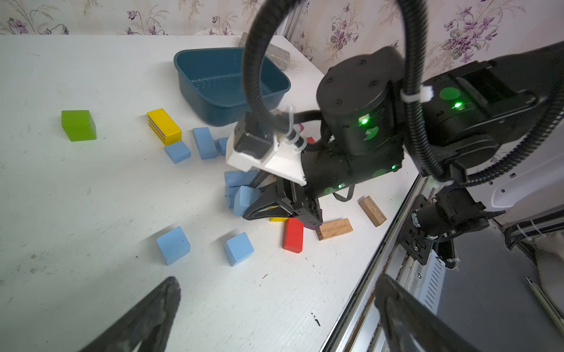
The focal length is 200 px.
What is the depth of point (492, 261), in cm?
51.3
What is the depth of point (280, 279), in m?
0.302
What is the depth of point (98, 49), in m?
0.409
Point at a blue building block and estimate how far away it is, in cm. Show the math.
Location: (173, 242)
Endpoints: (166, 233), (180, 257)
Apparent size = √((180 − 166)² + (257 − 233)²) = 28 px
True size ≈ 3.4 cm
Depth = focal length × true size ÷ apparent size = 200 × 3.4 ÷ 28 = 24.3 cm
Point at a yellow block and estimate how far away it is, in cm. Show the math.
Location: (169, 133)
Endpoints: (155, 133), (172, 120)
Apparent size = √((172 − 155)² + (133 − 120)²) = 21 px
True size ≈ 3.5 cm
Depth = focal length × true size ÷ apparent size = 200 × 3.5 ÷ 21 = 33.3 cm
